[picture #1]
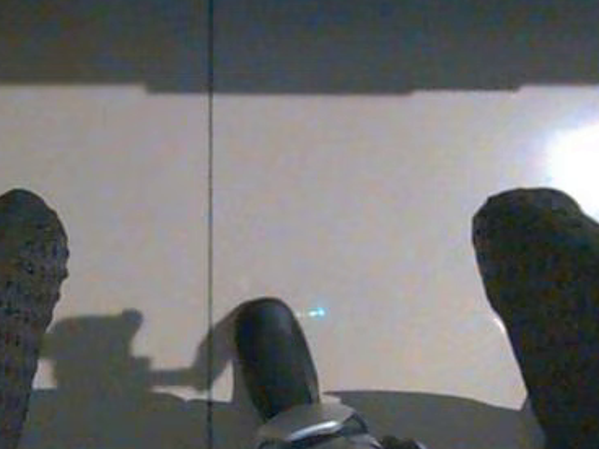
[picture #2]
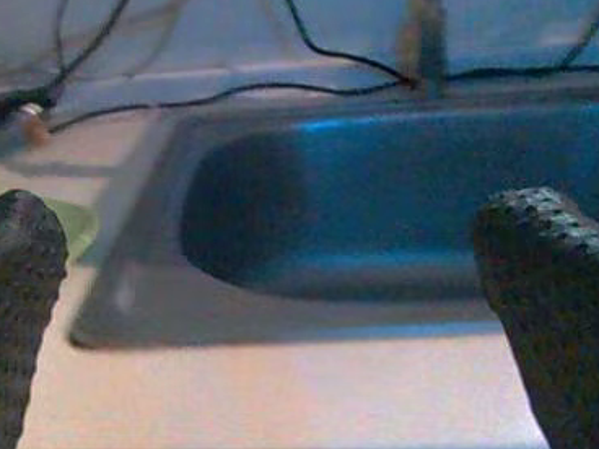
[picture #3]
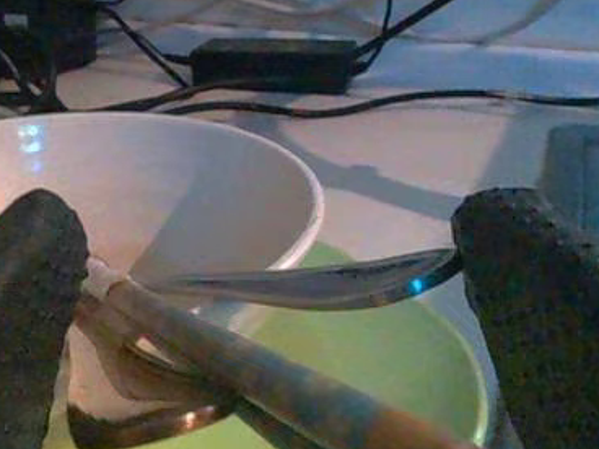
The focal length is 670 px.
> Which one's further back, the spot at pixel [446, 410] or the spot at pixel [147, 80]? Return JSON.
{"answer": "spot at pixel [147, 80]"}
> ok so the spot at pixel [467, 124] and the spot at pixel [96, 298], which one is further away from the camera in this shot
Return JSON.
{"answer": "spot at pixel [467, 124]"}
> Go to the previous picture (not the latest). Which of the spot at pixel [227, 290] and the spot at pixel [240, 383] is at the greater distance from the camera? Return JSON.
{"answer": "spot at pixel [227, 290]"}
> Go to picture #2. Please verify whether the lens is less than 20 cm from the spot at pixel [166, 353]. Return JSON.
{"answer": false}
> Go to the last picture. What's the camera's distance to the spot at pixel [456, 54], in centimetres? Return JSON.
{"answer_cm": 50.2}
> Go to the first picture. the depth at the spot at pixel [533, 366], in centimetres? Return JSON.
{"answer_cm": 9.2}
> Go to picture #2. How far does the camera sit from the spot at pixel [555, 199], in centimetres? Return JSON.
{"answer_cm": 9.4}
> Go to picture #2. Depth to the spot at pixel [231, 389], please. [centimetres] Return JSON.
{"answer_cm": 25.8}
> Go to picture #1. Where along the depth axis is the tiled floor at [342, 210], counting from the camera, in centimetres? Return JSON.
{"answer_cm": 65.1}
